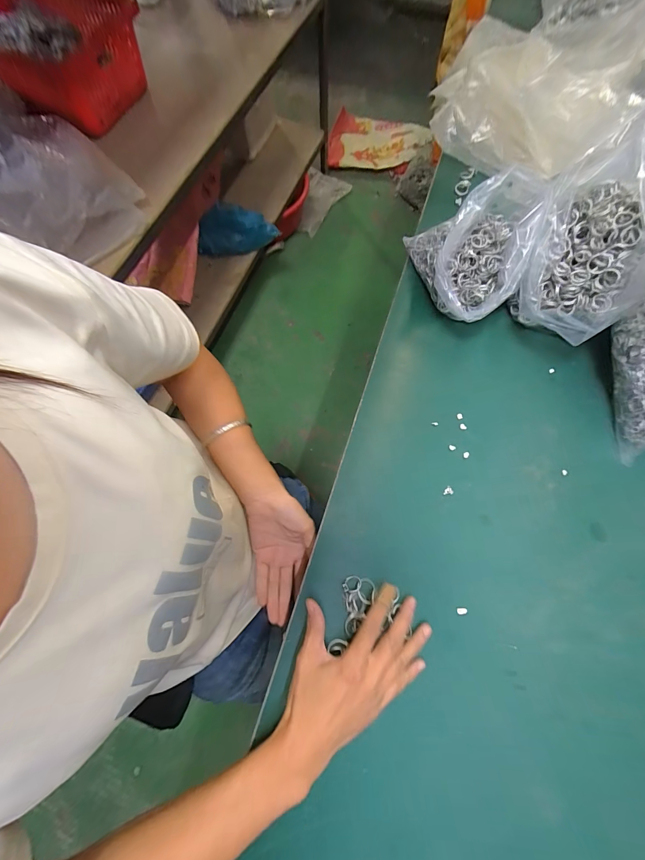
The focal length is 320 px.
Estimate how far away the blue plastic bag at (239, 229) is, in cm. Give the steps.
Edges: (198, 233), (279, 233)
True size ≈ 29.1 cm
Apparent size = 279 - 198 = 81 px
Depth = focal length · true size / apparent size = 320 · 29.1 / 81 = 115.0 cm
